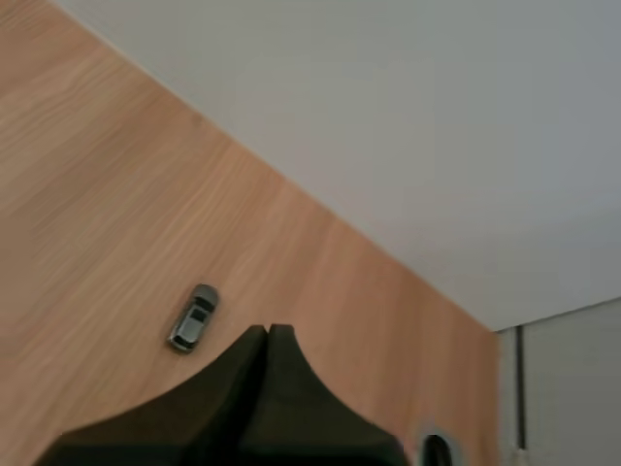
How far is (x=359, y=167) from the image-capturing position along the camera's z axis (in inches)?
17.58

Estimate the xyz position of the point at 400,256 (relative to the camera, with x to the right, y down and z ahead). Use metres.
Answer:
(0.125, 0.029, 0.539)

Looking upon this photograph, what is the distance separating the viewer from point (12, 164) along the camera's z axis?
0.329 metres

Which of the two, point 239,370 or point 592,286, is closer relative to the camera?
point 239,370

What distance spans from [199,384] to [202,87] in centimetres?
43.2

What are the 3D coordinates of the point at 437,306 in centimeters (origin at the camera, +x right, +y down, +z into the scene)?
(18.2, 10.2, 55.1)

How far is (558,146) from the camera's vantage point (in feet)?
1.146

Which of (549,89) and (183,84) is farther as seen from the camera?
(183,84)

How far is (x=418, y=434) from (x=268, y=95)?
1.404 ft

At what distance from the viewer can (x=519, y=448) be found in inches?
19.20

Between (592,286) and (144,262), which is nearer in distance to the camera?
(144,262)

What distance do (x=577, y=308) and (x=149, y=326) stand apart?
21.02 inches

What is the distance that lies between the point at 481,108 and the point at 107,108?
0.382 metres

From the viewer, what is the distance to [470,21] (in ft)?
0.982

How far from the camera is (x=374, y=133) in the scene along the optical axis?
0.406m

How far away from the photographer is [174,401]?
65 mm

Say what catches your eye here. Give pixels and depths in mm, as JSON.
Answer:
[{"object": "car", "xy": [192, 318], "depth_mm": 336}]

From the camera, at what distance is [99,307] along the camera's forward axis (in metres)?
0.319
